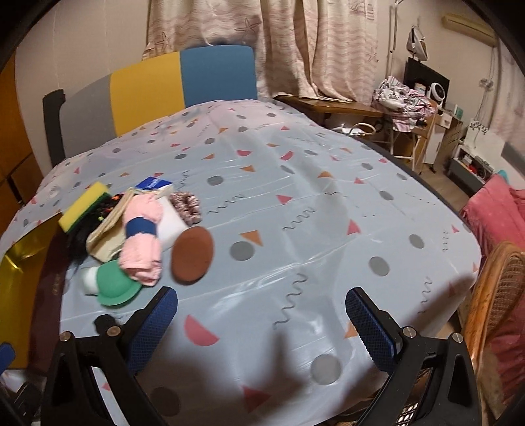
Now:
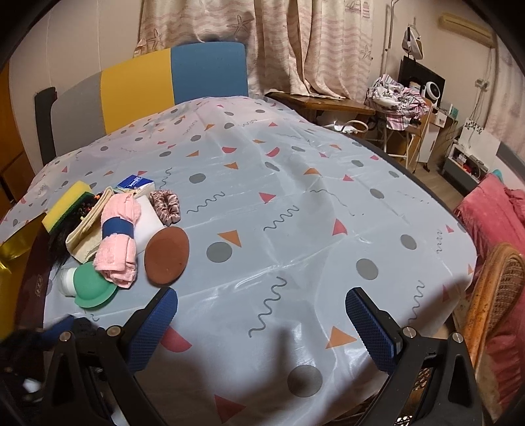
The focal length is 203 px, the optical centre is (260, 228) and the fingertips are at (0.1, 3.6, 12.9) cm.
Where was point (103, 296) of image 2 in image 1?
[127, 293]
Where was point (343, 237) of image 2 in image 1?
[357, 236]
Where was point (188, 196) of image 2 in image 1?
[208, 198]
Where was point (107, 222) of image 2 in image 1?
[130, 222]
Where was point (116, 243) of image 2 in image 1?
[142, 242]
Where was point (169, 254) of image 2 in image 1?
[196, 252]
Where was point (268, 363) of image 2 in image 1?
[291, 353]
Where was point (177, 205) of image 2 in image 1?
[198, 206]
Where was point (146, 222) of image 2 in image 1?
[168, 222]
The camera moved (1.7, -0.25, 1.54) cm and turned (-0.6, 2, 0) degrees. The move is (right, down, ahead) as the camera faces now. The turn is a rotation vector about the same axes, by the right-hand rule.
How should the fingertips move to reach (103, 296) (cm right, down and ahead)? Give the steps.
Same point in image 1: (127, 293)
Lens distortion: too large to triangulate
Estimated depth ≈ 16.2 cm
Right of the camera ≈ -17.2 cm
Down from the camera ≈ 7.3 cm
From the fingertips = (right, down, depth) − fingertips = (-17.2, 7.3, 16.2) − (0.1, 3.6, 12.9) = (-17.3, 3.7, 3.3) cm
Between the fingers? no
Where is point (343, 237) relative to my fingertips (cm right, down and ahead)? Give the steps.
Same point in image 1: (357, 236)
Lens distortion: small
Without the rotation = (357, 236) rotated by (0.6, -2, 0) degrees = (348, 234)
Shift in x = 348 − 343 = 5 px, too small to triangulate
Estimated depth ≈ 24.5 cm
Right of the camera ≈ 10.6 cm
Down from the camera ≈ 1.1 cm
From the fingertips = (right, down, depth) − fingertips = (10.6, 1.1, 24.5) − (0.1, 3.6, 12.9) = (10.5, -2.5, 11.6) cm
Between the fingers? no
